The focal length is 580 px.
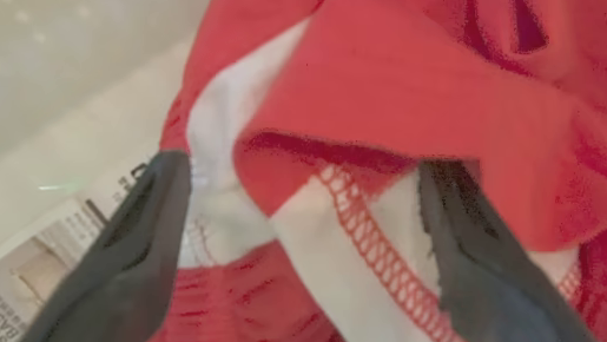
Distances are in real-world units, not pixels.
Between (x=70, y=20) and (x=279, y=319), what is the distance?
0.300 feet

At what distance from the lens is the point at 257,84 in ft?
0.35

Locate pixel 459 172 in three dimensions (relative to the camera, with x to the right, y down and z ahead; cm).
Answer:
(2.6, 0.0, 9.7)

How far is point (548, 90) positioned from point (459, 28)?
2.0 cm

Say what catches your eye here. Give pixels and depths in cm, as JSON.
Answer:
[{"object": "red-and-white garment", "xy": [469, 73], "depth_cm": 9.7}]

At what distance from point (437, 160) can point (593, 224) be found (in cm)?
3.4

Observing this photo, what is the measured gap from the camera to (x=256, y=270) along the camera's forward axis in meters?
0.12

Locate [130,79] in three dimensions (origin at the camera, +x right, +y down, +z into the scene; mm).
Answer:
(-47, -25, 156)

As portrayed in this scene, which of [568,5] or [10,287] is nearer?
[568,5]

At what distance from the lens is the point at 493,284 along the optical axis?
0.08 metres

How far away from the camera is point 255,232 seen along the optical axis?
0.12m

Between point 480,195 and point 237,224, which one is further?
point 237,224

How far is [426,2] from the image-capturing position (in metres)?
0.10

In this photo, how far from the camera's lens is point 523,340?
0.07 metres

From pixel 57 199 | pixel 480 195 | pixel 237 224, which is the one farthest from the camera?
pixel 57 199

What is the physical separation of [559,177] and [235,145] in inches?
2.35

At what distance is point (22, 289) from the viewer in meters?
0.17

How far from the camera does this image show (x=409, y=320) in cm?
10.7
